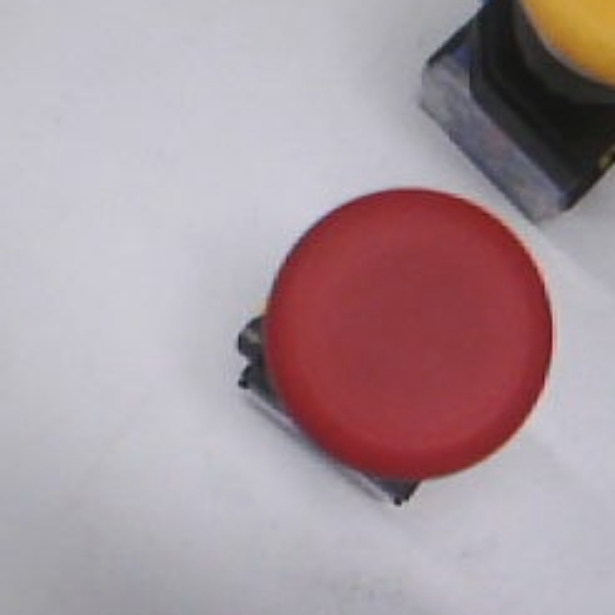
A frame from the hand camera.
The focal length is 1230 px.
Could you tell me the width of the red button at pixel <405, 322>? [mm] Around 38mm, I'd say.
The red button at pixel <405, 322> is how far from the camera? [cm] Approximately 15.9cm.
